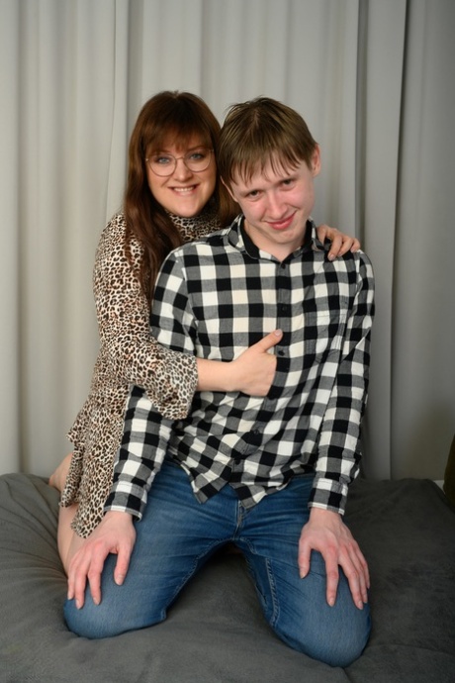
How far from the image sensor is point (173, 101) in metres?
1.84

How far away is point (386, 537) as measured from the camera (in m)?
2.00

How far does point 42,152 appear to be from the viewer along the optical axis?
2432 mm

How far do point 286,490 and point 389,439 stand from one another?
3.35 ft

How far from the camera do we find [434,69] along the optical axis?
8.52 feet

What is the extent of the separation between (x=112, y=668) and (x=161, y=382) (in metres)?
0.56

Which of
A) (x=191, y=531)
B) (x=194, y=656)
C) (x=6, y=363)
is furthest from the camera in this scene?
(x=6, y=363)

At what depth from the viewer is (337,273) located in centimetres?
178

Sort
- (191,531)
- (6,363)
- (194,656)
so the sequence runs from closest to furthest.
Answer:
1. (194,656)
2. (191,531)
3. (6,363)

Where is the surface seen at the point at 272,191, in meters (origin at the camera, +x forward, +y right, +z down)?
(1.60, 0.09, -0.32)

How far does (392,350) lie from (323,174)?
67 centimetres

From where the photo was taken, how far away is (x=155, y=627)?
152 cm

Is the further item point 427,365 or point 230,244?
point 427,365

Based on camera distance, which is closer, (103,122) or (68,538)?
(68,538)

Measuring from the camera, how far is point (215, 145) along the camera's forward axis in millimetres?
1869

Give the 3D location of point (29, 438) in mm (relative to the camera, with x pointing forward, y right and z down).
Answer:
(2604, -681, 331)

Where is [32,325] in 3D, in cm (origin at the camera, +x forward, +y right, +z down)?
(253, -65, -5)

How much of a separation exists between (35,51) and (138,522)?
62.3 inches

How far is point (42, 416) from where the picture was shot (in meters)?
2.59

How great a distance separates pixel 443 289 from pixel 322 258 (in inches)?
43.5

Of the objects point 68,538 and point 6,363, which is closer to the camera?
point 68,538

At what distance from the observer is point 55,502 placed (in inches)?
88.7

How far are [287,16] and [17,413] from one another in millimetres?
1565
